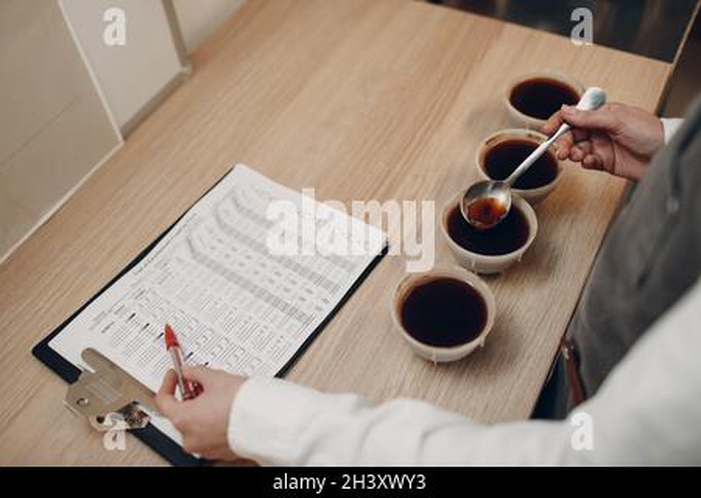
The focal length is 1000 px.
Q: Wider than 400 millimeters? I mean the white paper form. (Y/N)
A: N
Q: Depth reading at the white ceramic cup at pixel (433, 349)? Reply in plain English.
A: 902 millimeters or so.
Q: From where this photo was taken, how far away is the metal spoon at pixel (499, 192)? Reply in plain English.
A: It's 999 millimeters away.
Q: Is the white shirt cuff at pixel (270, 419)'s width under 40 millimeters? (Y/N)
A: N
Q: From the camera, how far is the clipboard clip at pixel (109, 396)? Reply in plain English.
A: Estimated at 924 millimeters.
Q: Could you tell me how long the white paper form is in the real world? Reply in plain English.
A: I'd guess 340 millimeters.
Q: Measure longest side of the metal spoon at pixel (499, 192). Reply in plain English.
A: Around 189 millimeters, longest side.
